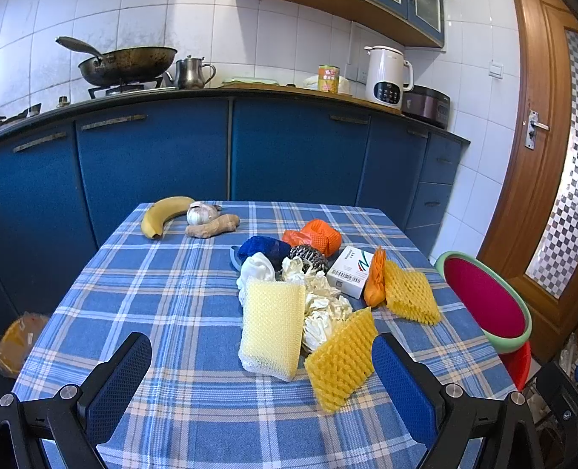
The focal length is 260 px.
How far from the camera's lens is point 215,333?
24.0 cm

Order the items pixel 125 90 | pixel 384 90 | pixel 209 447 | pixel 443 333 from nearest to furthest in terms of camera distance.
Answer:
pixel 209 447 < pixel 443 333 < pixel 125 90 < pixel 384 90

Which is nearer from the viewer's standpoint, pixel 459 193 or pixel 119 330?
pixel 119 330

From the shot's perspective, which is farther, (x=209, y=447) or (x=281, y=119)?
(x=281, y=119)

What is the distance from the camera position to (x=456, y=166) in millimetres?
1197

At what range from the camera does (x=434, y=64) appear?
1.137 m

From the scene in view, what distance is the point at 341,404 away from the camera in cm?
17.5

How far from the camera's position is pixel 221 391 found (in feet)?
0.600

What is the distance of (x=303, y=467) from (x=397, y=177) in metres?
1.031

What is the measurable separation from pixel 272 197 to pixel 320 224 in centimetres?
40.0

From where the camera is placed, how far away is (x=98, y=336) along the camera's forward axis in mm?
201

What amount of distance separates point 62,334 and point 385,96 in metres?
1.185

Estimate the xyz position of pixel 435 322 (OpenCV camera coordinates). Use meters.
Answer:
(0.184, 0.104, 0.276)

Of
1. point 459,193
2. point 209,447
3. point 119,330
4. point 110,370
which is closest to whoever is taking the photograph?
point 110,370

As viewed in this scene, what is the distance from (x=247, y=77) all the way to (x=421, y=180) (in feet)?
2.899

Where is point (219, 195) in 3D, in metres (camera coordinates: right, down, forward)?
(-0.181, -0.106, 0.676)

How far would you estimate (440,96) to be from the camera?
3.453ft

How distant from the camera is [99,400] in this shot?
0.052m

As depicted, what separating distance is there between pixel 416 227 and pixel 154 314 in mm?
1267

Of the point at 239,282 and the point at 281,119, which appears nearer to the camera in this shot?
the point at 239,282

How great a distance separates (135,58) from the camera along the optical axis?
1.674 feet

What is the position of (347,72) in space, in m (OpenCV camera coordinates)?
(0.330, -0.874, 1.193)

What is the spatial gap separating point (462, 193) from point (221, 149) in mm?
1279
